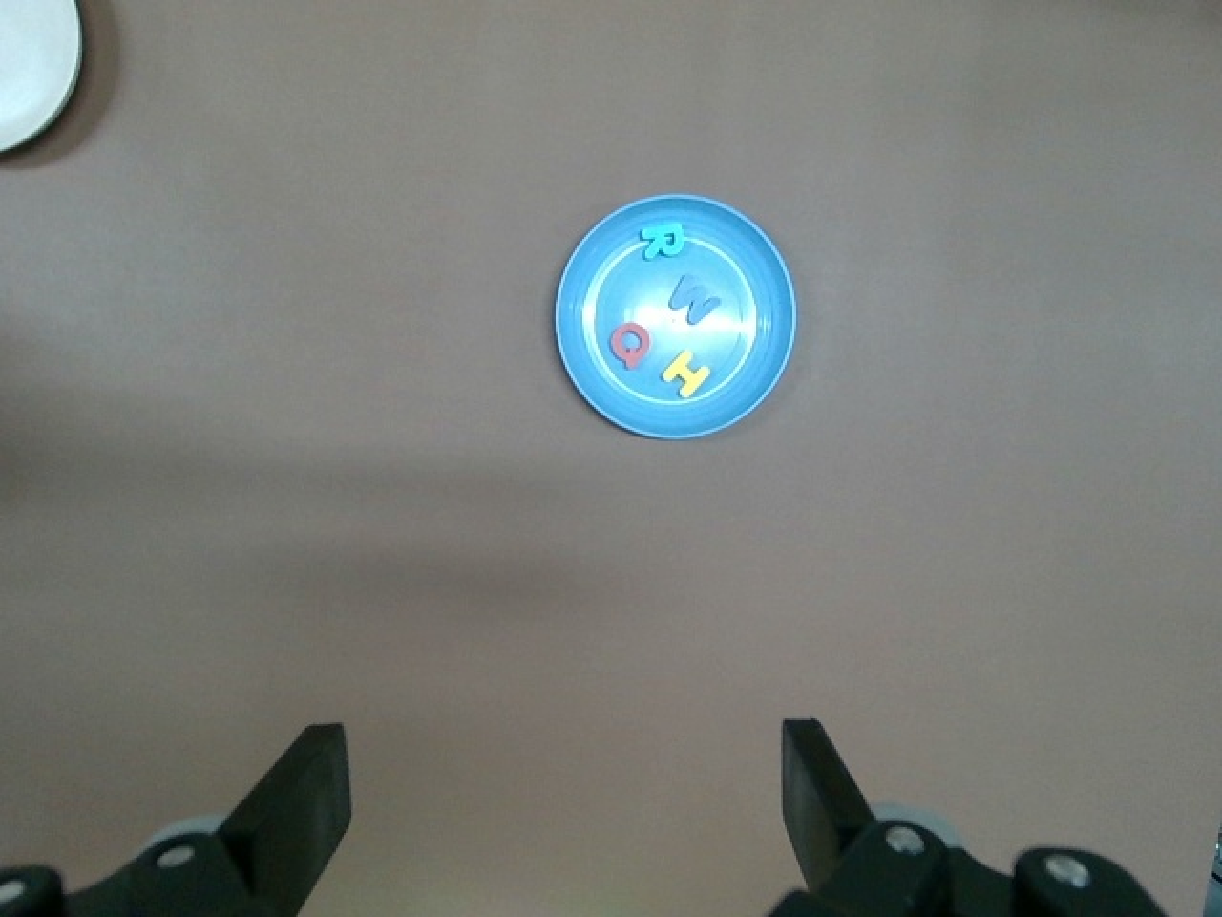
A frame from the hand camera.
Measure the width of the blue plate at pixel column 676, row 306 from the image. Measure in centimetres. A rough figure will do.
20

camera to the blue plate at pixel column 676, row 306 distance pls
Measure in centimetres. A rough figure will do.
62

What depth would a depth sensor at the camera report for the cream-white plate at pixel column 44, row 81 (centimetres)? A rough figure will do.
59

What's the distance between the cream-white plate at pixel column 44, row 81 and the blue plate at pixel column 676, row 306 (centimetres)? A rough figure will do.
54

